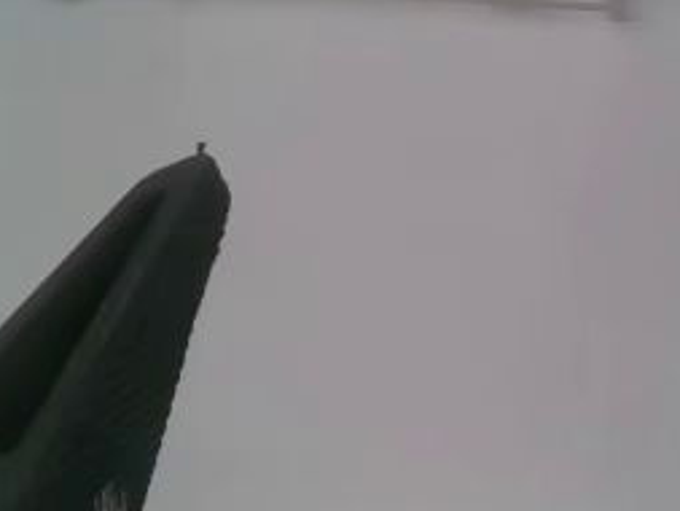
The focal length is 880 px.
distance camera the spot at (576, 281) 0.310 metres.
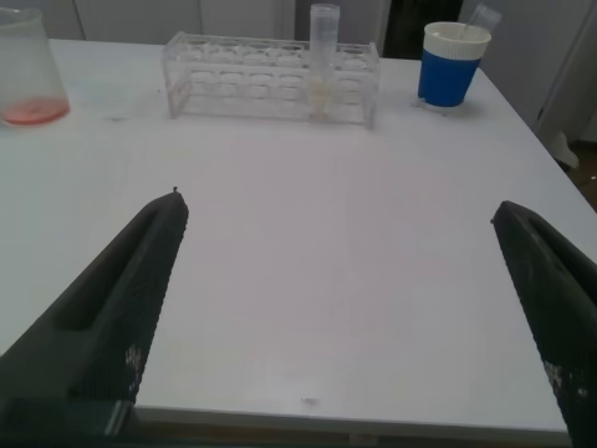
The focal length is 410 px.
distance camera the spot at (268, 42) 0.497 metres.
